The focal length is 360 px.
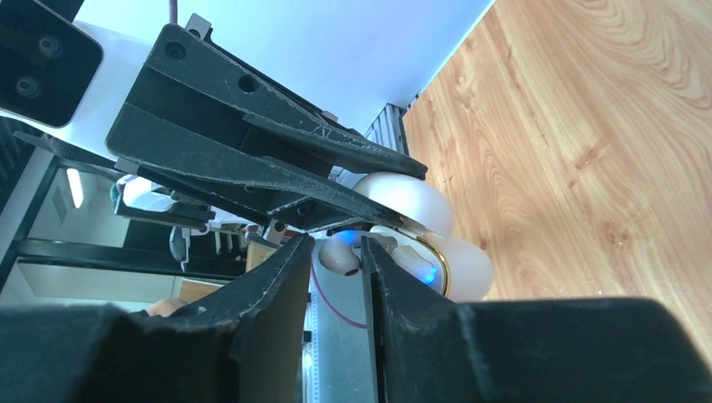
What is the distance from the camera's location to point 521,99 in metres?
0.480

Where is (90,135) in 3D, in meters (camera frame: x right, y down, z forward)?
(-0.116, -0.028, 0.157)

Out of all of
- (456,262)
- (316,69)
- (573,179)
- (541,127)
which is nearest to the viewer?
(456,262)

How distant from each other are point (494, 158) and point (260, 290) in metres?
0.480

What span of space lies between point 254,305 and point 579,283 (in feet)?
1.280

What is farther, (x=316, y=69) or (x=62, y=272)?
(x=62, y=272)

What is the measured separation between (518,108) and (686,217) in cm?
23.7

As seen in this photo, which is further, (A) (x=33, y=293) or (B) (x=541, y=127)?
(A) (x=33, y=293)

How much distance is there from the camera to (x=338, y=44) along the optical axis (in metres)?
0.696

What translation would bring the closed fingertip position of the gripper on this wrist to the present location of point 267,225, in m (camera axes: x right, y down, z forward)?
(-0.040, -0.004, 0.046)

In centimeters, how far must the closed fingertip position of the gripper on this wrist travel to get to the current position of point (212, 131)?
7.6

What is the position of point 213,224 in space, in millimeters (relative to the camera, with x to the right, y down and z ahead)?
(-237, 43, 613)

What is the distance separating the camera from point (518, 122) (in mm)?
478

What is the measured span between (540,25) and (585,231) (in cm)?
28.2

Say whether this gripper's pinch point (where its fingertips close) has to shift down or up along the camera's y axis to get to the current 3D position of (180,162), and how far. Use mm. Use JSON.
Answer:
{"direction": "up", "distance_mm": 33}

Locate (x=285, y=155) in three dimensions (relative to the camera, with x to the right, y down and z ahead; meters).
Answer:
(-0.033, -0.022, 0.178)

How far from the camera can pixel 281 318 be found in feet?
0.319

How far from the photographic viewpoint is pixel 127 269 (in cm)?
340.6

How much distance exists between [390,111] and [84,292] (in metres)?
3.860

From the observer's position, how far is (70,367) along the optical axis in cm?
3.2

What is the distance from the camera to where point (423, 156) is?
0.669 meters

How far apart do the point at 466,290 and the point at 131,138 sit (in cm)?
14.2

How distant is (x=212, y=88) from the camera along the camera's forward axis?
0.149 meters

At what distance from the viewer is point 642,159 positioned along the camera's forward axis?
0.335 m

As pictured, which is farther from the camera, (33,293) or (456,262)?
(33,293)

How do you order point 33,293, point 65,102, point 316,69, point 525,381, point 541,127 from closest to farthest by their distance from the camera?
point 525,381 < point 65,102 < point 541,127 < point 316,69 < point 33,293

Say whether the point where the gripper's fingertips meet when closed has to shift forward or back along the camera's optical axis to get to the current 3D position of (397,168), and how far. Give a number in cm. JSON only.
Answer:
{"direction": "back", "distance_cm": 1.9}
